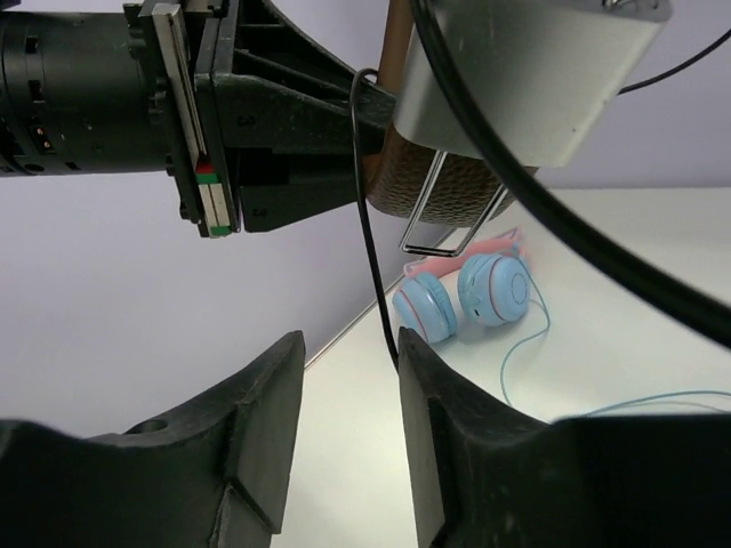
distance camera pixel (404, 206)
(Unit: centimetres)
12.1
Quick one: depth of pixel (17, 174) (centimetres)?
16.4
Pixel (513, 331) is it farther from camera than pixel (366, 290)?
no
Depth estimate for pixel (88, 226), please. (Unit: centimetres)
49.3
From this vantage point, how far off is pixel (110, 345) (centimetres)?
52.2
